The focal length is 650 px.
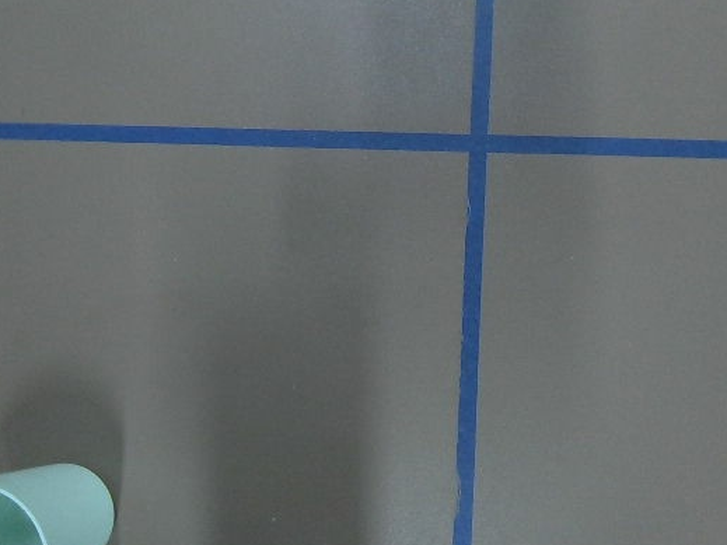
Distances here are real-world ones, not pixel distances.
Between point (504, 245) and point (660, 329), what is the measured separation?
97 mm

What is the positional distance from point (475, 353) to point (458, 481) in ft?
0.233

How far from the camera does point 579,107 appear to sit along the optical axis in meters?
0.363

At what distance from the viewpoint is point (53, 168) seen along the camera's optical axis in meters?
0.382

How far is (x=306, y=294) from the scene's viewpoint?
14.51 inches

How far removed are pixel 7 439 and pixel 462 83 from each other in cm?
33.3

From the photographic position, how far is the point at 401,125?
36.9cm

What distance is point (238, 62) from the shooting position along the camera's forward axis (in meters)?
0.377

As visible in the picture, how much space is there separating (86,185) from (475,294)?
235 millimetres

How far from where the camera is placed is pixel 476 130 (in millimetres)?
366

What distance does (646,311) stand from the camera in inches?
13.98

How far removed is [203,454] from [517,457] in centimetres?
17.6

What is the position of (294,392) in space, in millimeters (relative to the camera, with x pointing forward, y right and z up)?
(366, -39, -68)

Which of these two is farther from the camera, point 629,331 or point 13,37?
point 13,37

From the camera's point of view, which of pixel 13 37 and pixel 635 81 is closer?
pixel 635 81

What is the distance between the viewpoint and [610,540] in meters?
0.351

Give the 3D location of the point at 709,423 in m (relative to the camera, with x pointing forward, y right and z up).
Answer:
(0.350, 0.189, -0.083)

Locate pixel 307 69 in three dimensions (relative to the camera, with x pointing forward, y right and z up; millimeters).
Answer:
(374, -32, 118)

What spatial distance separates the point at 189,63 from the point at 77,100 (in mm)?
70

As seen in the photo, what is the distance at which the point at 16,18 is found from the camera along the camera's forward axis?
0.388 m
